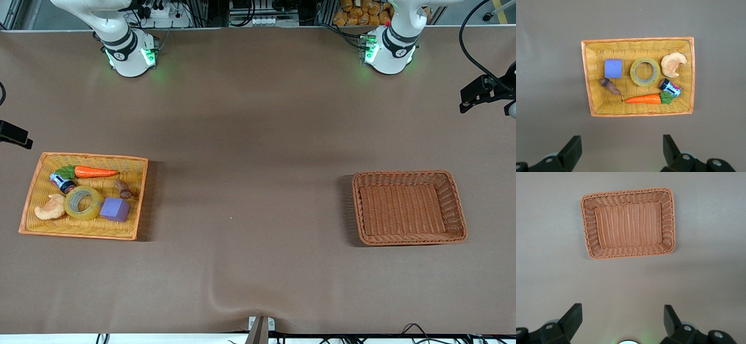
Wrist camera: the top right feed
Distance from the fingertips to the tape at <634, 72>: 14.8 in.
